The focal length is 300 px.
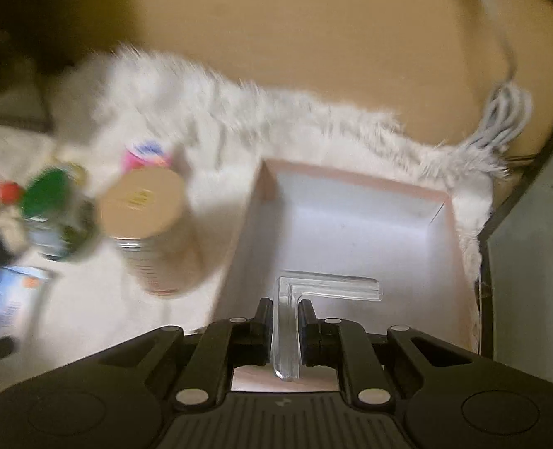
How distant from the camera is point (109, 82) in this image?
0.325m

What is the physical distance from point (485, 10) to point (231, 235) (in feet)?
1.162

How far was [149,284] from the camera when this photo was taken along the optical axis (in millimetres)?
247

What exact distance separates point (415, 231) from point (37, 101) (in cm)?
47.9

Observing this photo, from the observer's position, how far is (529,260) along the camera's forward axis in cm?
21.9

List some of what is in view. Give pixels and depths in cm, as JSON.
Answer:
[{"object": "open pink box", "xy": [362, 218], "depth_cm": 33.7}]

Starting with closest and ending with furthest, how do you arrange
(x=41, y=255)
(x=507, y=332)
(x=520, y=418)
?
(x=520, y=418) < (x=507, y=332) < (x=41, y=255)

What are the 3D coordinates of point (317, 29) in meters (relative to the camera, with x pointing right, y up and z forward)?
(0.041, 0.203, 0.273)

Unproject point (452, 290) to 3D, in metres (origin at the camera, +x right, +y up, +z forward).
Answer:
(0.161, -0.060, 0.246)

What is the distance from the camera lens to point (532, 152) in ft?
0.895

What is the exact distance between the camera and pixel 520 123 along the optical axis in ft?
0.703

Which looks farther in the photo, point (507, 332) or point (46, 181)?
point (46, 181)

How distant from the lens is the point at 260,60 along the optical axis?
319 millimetres

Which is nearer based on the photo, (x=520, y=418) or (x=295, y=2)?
(x=520, y=418)

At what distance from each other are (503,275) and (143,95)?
447mm

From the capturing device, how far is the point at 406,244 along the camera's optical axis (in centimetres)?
33.0

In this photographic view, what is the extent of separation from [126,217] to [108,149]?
20.5cm

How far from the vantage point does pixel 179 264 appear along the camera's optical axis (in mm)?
236
